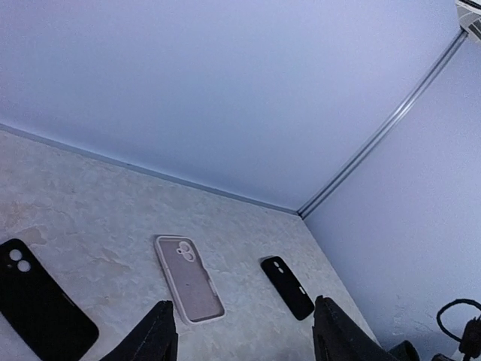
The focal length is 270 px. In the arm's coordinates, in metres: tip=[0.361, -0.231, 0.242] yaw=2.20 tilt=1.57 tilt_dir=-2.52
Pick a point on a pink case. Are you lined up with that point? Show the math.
Pink case: pixel (189, 279)
Going straight down, the gripper lands: below the image
Error right in the image: about 0.069 m
Error up in the image: about 0.216 m
Image right, in the arm's axes = (cos(yaw), sin(yaw)) = (cos(2.20), sin(2.20)) = (-0.589, 0.808)
Image up, in the arm's axes = (-sin(yaw), cos(yaw)) = (-0.808, -0.589)
Move = error right * image right + error up * image up = 0.069 * (-0.589, 0.808) + 0.216 * (-0.808, -0.589) = (-0.215, -0.071) m
Goal = tip + move = (0.361, -0.231) + (-0.215, -0.071) = (0.146, -0.302) m
Length of the move = sqrt((-0.215)^2 + (-0.071)^2) = 0.226 m
Lined up (within 0.02 m)? 0.226 >= 0.02, so no
